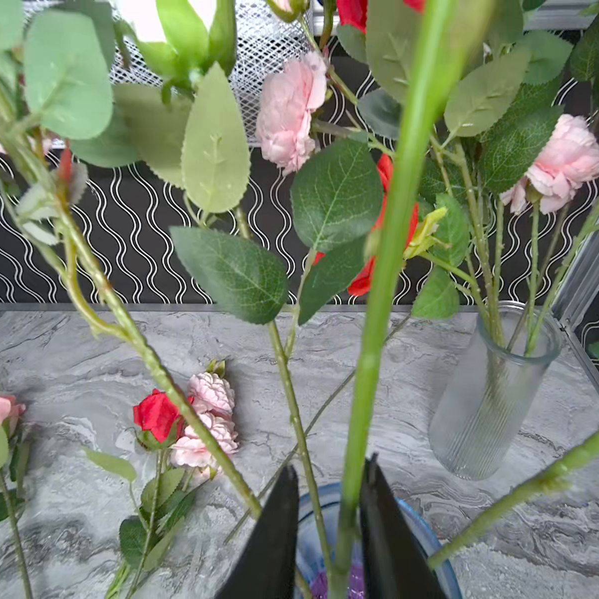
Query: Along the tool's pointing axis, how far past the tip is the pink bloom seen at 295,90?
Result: 18.1 centimeters
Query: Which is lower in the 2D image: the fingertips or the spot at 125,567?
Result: the spot at 125,567
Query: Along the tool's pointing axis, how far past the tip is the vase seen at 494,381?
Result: 16.9 centimeters
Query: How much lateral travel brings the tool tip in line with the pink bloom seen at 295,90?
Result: 1.9 centimeters left
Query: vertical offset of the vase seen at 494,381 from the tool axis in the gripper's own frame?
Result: 11.4 centimeters down
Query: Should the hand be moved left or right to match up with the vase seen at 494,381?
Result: right
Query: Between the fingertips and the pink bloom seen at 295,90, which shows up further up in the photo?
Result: the pink bloom seen at 295,90
